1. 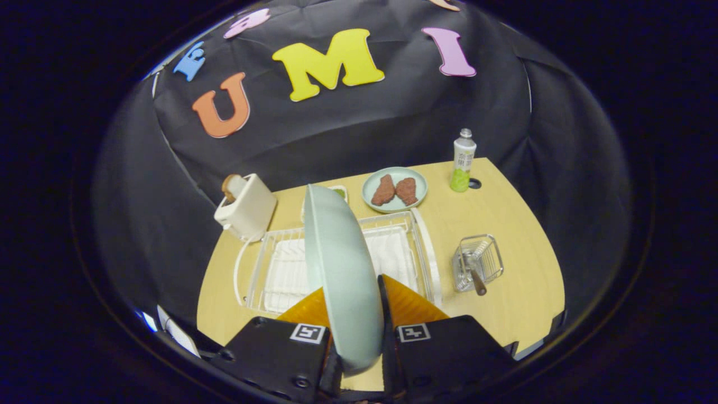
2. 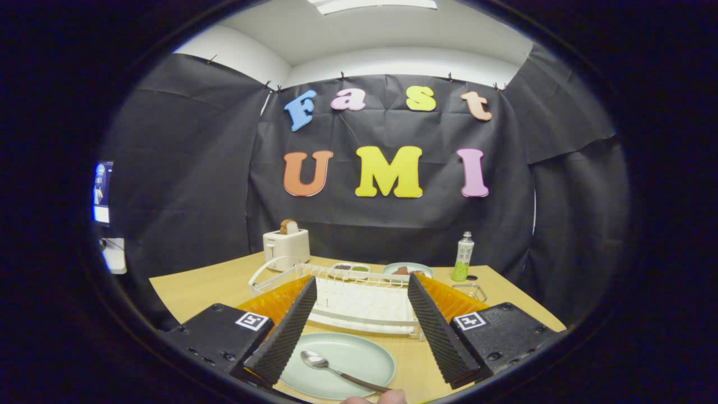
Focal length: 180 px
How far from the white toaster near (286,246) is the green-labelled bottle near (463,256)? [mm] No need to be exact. 654 mm
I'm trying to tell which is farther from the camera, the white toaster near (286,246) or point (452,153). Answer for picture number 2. point (452,153)
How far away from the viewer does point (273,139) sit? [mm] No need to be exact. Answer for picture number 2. 1006 mm
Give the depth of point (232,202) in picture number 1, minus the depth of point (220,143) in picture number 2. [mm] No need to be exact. -255 mm
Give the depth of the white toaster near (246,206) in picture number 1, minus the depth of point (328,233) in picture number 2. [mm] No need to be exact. -484 mm
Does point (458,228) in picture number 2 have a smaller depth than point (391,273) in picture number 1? no
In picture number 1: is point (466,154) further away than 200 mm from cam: yes
